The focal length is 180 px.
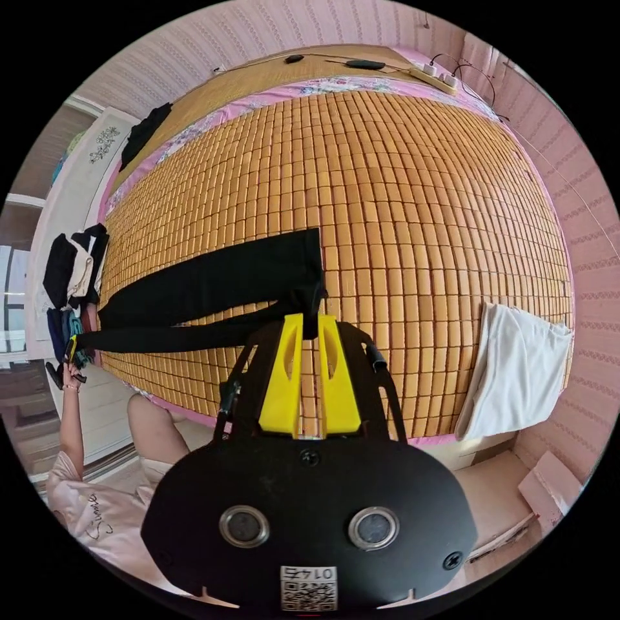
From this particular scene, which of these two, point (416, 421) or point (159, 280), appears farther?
point (159, 280)

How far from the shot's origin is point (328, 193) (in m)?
0.277

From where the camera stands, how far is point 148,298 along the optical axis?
33.2 cm

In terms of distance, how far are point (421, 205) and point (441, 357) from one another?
25.7 cm

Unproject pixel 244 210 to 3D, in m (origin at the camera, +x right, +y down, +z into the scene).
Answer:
(-0.133, -0.211, 0.311)

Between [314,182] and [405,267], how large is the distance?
22.5cm

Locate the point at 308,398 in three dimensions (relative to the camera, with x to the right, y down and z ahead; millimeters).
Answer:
(-5, 137, 287)

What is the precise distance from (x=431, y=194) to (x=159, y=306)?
604 millimetres

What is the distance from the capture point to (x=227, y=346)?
314mm

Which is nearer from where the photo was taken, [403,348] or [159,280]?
[403,348]

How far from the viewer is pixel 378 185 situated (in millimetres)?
257

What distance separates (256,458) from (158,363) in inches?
20.60

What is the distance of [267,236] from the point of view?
0.301 metres

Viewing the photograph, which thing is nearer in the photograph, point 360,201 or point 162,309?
point 360,201

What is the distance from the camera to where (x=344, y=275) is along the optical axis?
27.0 centimetres

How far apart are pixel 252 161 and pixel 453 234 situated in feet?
1.444

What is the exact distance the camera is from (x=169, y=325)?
0.337 m

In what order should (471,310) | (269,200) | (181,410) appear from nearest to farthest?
1. (471,310)
2. (269,200)
3. (181,410)

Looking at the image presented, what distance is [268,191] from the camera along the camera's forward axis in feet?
0.996

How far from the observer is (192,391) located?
1.132 feet

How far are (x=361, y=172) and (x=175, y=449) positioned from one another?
2.902 ft

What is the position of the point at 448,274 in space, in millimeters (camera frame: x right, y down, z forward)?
(219, -68, 235)

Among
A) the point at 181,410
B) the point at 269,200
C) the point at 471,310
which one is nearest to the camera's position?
the point at 471,310
